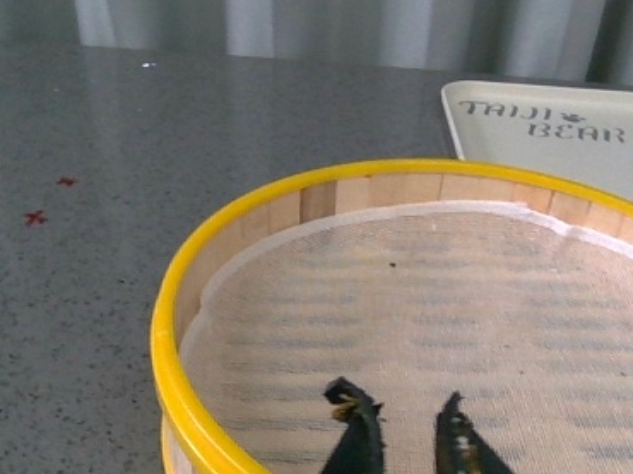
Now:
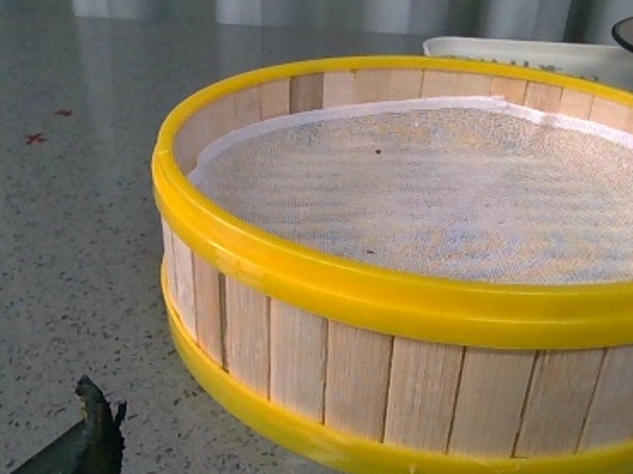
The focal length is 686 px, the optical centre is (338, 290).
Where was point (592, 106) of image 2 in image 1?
[622, 225]
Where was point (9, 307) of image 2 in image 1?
[2, 458]
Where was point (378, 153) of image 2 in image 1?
[393, 266]
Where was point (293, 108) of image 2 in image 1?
[304, 218]
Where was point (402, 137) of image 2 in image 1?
[419, 245]
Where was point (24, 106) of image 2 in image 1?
[26, 172]
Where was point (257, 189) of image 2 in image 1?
[264, 322]
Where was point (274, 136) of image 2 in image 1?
[283, 251]
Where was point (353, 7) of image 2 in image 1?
[369, 39]
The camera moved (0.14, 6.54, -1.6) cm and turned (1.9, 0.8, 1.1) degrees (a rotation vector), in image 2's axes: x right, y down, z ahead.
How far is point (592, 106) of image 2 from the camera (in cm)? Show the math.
Match in image 1: (622, 225)
Lens distortion: small
Without the rotation = (622, 225) rotated by (-1.9, -0.8, -1.1) degrees = (609, 243)
Disparity in y = 243 - 106 = 137 px
Pixels from centre = 243 - 290 = -47 px
Depth = (focal length · move down - pixels from centre · move ahead) / disparity = (686 · 6.54 - (-47) · (-1.6)) / 137 = (4486.44 - 75.2) / 137 = 4411.24 / 137 = 32.2 cm
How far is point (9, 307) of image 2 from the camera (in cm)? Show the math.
Match in image 1: (2, 458)
Lens distortion: small
Without the rotation = (2, 458) rotated by (-1.9, -0.8, -1.1) degrees = (-9, 490)
Disparity in y = 490 - 307 = 183 px
Pixels from centre = 490 - 290 = 200 px
Depth = (focal length · move down - pixels from centre · move ahead) / disparity = (686 · 6.54 - 200 · (-1.6)) / 183 = (4486.44 - (-320)) / 183 = 4806.44 / 183 = 26.3 cm
